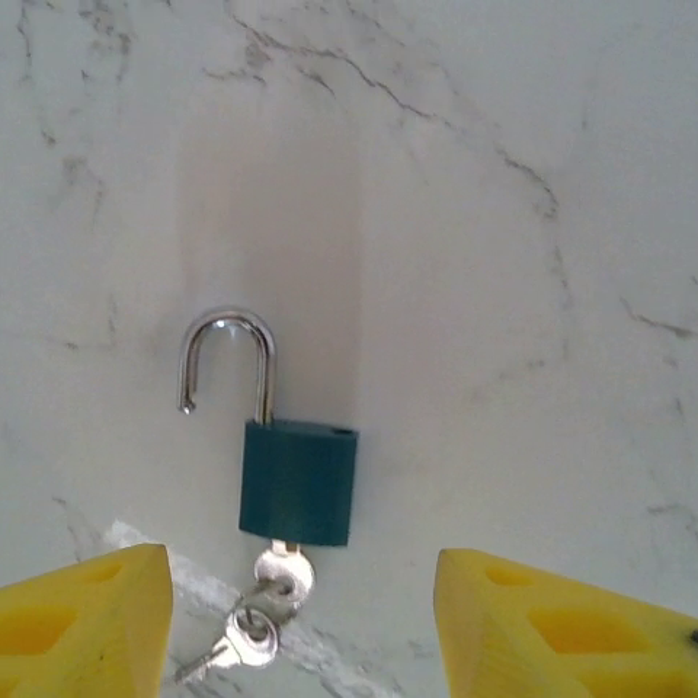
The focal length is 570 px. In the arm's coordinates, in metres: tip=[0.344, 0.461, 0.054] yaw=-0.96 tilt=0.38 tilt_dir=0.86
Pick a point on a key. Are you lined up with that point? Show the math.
Key: at (282, 572)
Going straight down, the gripper lands at: (316, 516)
Offset right in the picture ≈ -0.008 m
Offset up in the picture ≈ -0.017 m
Picture right, in the arm's axes = (cos(yaw), sin(yaw)) = (cos(-0.96), sin(-0.96)) = (0.574, -0.819)
Picture up, in the arm's axes = (-sin(yaw), cos(yaw)) = (0.819, 0.574)
Move = offset right * picture right + offset up * picture up = -0.008 * (0.574, -0.819) + (-0.017) * (0.819, 0.574) = (-0.019, -0.003) m
Target = tip + move = (0.344, 0.461) + (-0.019, -0.003) = (0.325, 0.458) m
Length of the move = sqrt((-0.019)^2 + (-0.003)^2) = 0.019 m
Lined up (within 0.02 m)? 0.019 < 0.02, so yes
